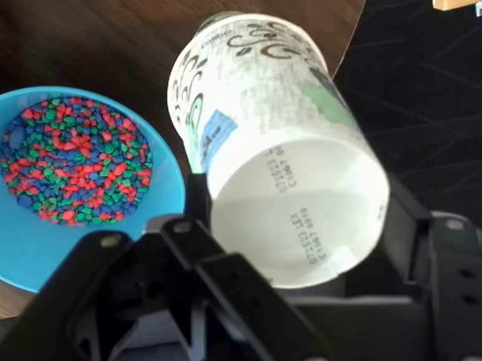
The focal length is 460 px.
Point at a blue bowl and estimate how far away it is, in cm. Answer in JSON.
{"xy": [18, 246], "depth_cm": 36.7}
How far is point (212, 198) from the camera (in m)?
0.148
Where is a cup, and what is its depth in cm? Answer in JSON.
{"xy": [267, 128], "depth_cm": 14.5}
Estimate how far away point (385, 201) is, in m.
0.151
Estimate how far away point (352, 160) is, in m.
0.144
